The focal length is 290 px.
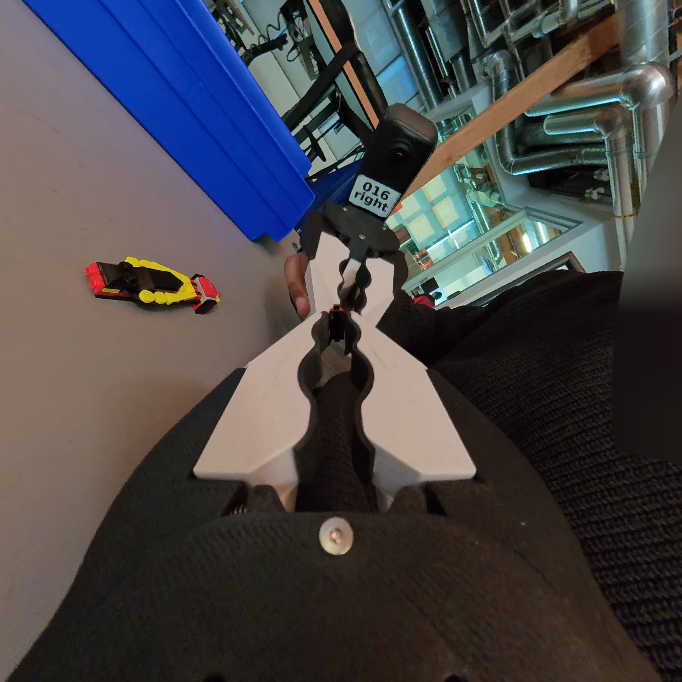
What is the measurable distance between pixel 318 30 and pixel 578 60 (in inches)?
85.74

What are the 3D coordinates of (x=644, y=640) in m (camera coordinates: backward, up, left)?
(-0.117, -0.122, -0.124)

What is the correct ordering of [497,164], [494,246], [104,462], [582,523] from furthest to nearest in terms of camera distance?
[494,246] > [497,164] > [582,523] > [104,462]

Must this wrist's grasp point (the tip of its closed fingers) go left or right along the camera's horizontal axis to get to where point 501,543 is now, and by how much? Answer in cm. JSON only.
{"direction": "right", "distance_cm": 3.0}

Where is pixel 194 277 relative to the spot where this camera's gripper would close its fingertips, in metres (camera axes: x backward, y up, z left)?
(-0.063, 0.033, 0.111)

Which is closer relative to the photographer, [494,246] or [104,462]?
[104,462]

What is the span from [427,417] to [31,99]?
0.313 meters

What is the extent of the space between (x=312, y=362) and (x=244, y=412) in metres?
0.030

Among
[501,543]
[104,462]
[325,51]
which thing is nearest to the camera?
[501,543]

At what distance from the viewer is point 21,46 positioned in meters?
0.206

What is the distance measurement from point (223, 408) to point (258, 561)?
0.138ft

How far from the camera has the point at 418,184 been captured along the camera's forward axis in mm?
2533

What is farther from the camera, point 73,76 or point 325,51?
point 325,51

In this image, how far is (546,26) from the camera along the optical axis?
213.7 centimetres

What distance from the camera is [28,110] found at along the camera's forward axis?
0.184 meters

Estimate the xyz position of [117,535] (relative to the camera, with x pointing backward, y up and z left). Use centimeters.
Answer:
(-5.4, -3.6, 4.2)

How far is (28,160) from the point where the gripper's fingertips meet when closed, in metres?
0.203

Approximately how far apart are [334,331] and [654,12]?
3035mm

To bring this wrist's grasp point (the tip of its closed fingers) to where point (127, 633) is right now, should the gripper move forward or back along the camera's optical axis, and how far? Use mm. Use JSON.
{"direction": "back", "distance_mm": 113}

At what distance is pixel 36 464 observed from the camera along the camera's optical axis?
0.106m

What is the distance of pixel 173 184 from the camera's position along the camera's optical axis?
0.285m

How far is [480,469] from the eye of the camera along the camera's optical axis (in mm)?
65

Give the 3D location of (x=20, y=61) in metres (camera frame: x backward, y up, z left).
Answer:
(-0.198, 0.193, 0.222)

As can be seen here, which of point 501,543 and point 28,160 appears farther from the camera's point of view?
point 28,160

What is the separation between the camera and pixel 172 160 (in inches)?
12.08

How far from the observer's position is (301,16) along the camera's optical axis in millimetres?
1291

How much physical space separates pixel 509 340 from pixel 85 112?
0.421 metres
